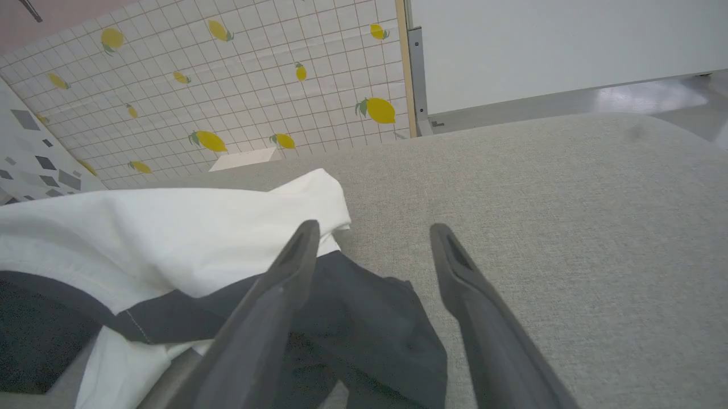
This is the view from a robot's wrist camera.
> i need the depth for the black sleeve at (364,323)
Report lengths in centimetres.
The black sleeve at (364,323) sits about 15.9 centimetres away.
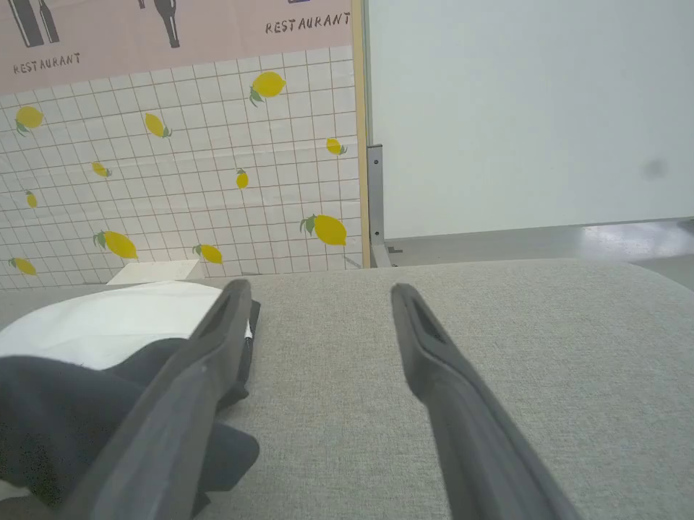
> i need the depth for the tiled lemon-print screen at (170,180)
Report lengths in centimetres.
The tiled lemon-print screen at (170,180) sits about 79.0 centimetres away.
